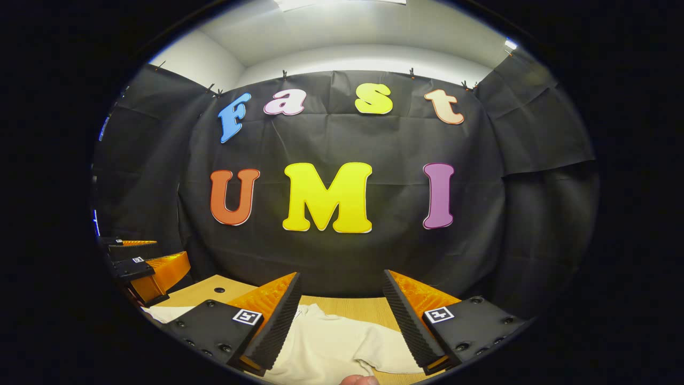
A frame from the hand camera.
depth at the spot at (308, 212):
634 mm
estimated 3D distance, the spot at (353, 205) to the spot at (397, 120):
477 mm
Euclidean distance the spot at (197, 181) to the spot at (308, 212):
644 mm
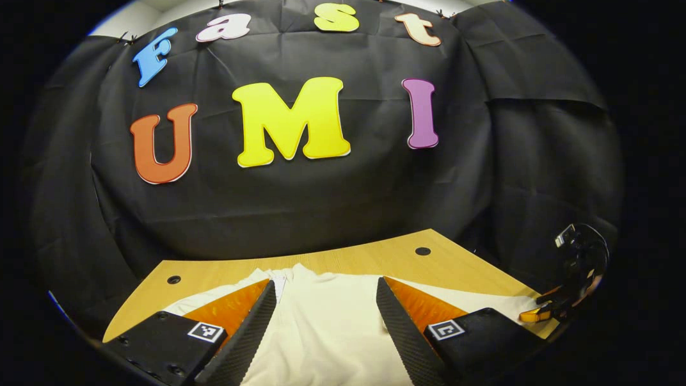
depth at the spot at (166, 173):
486 mm
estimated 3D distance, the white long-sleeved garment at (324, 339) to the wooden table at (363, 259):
357 mm
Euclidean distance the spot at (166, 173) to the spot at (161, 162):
48 mm
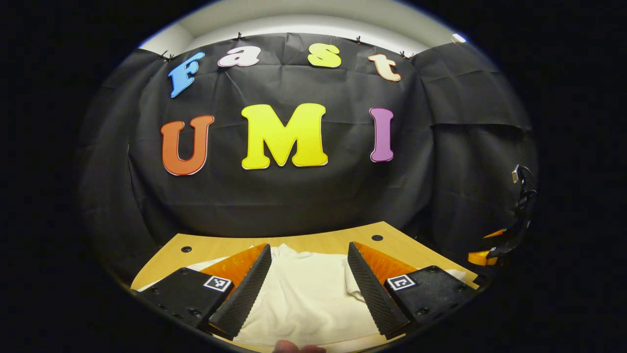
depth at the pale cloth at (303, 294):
285 mm
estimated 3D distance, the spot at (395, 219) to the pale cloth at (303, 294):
696 mm
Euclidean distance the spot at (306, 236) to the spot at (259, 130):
537 mm
